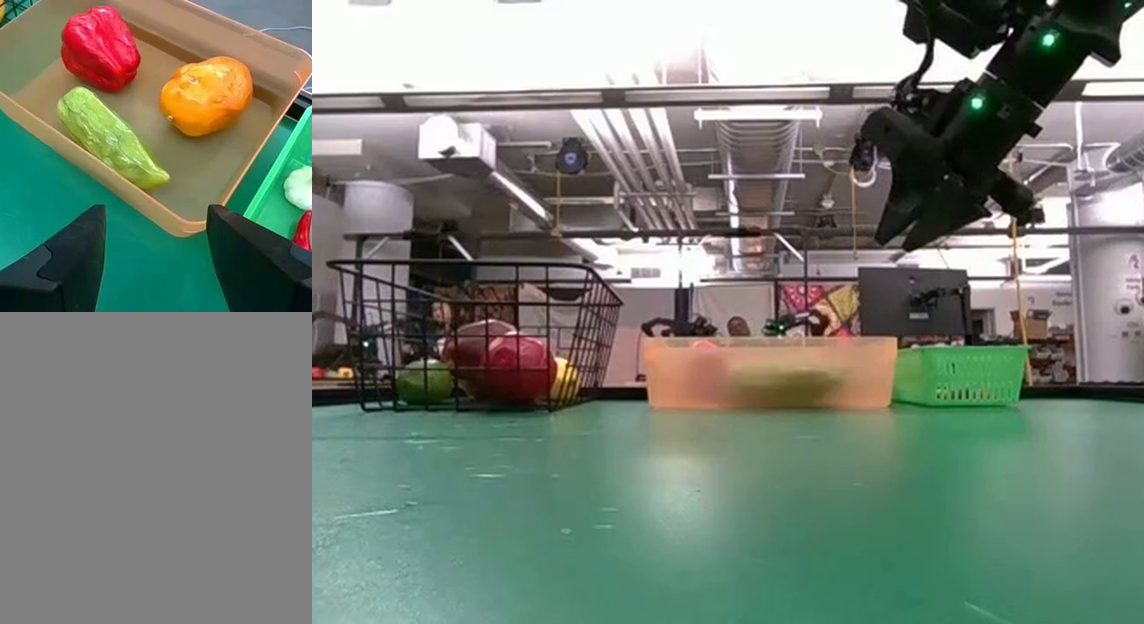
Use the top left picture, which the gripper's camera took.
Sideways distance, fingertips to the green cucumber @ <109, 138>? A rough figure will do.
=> Just about 0.03 m to the left.
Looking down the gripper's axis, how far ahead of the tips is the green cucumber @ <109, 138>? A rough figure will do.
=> 0.15 m forward.
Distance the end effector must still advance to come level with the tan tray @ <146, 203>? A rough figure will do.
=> Close to 0.10 m.
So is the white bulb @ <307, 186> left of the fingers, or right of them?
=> Hmm, right.
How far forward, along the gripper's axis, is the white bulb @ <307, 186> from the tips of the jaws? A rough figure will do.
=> 0.13 m more.
